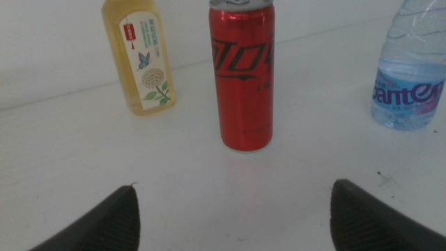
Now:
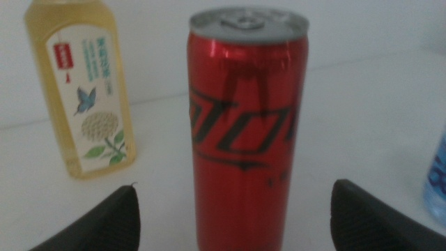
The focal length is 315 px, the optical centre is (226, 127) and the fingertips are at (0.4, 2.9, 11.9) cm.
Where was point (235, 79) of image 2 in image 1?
[235, 29]
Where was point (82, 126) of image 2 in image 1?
[142, 78]
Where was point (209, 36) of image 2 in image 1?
[220, 9]
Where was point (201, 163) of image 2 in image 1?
[220, 81]
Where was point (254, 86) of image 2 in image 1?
[245, 32]
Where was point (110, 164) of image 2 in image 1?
[160, 104]
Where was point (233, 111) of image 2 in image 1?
[235, 47]
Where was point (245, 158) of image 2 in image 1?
[243, 73]
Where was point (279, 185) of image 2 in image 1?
[265, 91]
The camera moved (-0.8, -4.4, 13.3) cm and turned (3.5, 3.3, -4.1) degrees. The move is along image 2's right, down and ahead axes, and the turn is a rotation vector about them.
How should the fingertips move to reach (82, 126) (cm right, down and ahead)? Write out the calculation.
Match in image 1: (142, 78)
Lens distortion: small
With the camera's turn undone = (142, 78) rotated by (-3.5, -3.3, 4.1) degrees = (126, 90)
Shift in x = 126 - 82 = 44 px
Pixels from centre = 126 - 226 = -100 px
Depth = (focal length * move right - pixels from centre * move ahead) / shift = (315 * (-0.8) - (-100) * 13.3) / 44 = (-252 - (-1330)) / 44 = 1078 / 44 = 24.5 cm
Right of the camera = (x - centre x) * depth / focal length = (82 - 226) * 24.5 / 315 = -11.2 cm
Down from the camera = (y - centre y) * depth / focal length = (126 - 127) * 24.5 / 315 = -0.1 cm
From the fingertips = (right, down, depth) - fingertips = (-11.2, -0.1, 24.5) - (0.4, 2.9, 11.9) = (-11.6, -3.0, 12.6) cm
Is that point where the fingertips would close? no
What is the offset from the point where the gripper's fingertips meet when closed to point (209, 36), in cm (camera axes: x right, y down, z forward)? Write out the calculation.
Match in image 1: (220, 9)
Lens distortion: small
With the camera's turn undone = (220, 9) rotated by (-3.5, -3.3, 4.1) degrees = (210, 29)
Shift in y = 29 - 36 = -7 px, too small to triangulate
Depth by eye ~ 14.5 cm
Right of the camera = (x - centre x) * depth / focal length = (209 - 226) * 14.5 / 315 = -0.8 cm
Down from the camera = (y - centre y) * depth / focal length = (36 - 127) * 14.5 / 315 = -4.2 cm
From the fingertips = (right, down, depth) - fingertips = (-0.8, -4.2, 14.5) - (0.4, 2.9, 11.9) = (-1.2, -7.1, 2.6) cm
Is that point where the fingertips would close? no
